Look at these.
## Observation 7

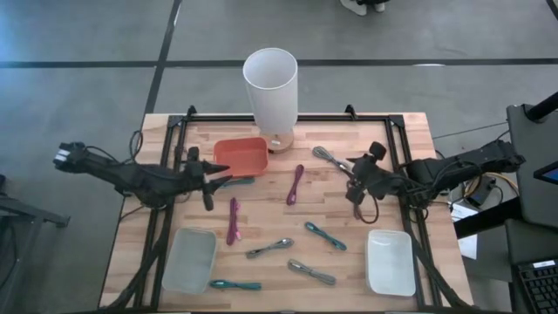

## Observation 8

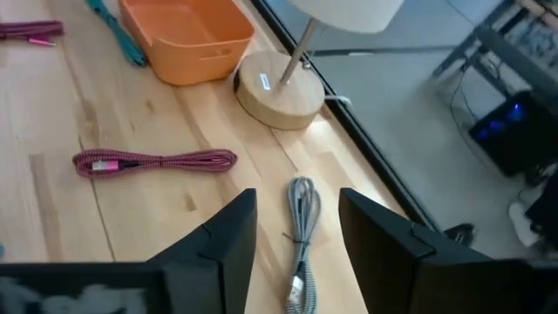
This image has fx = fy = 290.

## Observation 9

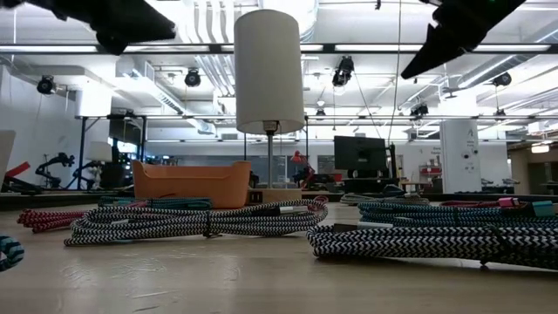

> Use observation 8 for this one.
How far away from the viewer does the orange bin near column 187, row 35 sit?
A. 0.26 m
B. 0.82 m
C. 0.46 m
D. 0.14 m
C
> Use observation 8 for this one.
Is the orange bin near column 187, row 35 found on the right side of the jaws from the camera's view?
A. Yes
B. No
B
